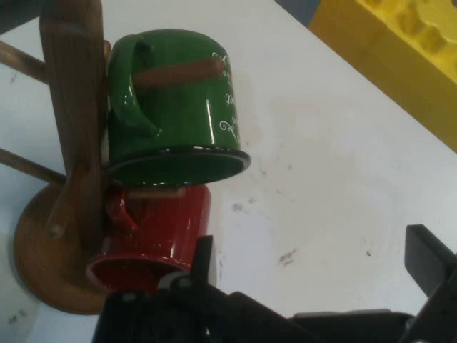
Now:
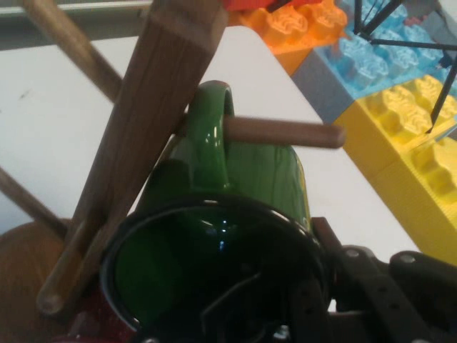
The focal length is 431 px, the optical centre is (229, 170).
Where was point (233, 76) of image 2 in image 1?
out of view
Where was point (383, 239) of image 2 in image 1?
[370, 113]
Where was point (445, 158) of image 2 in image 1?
[431, 15]
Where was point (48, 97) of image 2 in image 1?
hidden
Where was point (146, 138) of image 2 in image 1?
[81, 105]
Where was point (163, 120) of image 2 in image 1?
[85, 90]
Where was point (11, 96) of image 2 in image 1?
[3, 82]
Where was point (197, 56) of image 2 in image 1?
[83, 43]
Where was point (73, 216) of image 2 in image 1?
[65, 170]
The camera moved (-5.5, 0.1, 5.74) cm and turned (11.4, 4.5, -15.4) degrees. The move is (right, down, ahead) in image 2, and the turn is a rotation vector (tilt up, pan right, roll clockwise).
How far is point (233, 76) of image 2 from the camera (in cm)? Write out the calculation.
In image 1: out of view, so can't triangulate
Depth ≈ 61.9 cm
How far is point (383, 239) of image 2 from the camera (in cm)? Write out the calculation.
In image 1: (370, 113)
Lens distortion: small
Without the rotation = (370, 113) rotated by (-11.4, -4.5, 15.4) degrees = (332, 233)
Disparity in x = 332 - 383 = -51 px
Pixels from centre = 332 - 229 = 103 px
Depth = (focal length × move right - pixels from centre × move ahead) / disparity = (431 × (-5.5) - 103 × 5.74) / (-51) = (-2370.5 - 591.22) / (-51) = -2961.72 / (-51) = 58.1 cm
